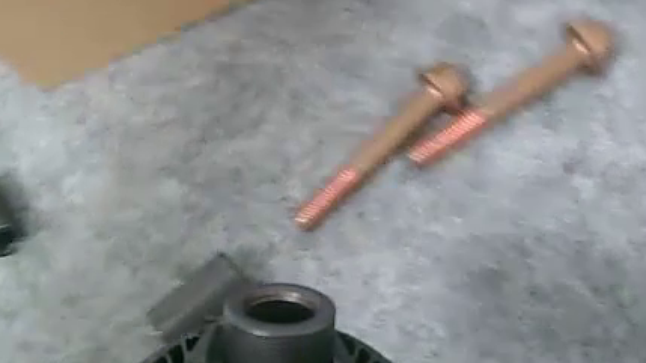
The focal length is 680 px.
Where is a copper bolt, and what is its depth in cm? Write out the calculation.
Pixel: (443, 89)
Opposite edges: (314, 194), (461, 74)
Apparent span = √((461 - 314)² + (194 - 74)²) = 190 px
Physical span ≈ 6.4 cm
Distance from the camera = focal length × physical span / apparent span = 680 × 6.4 / 190 = 22.9 cm
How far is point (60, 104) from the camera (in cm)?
29.1
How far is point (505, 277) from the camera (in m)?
0.216
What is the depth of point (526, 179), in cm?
22.5
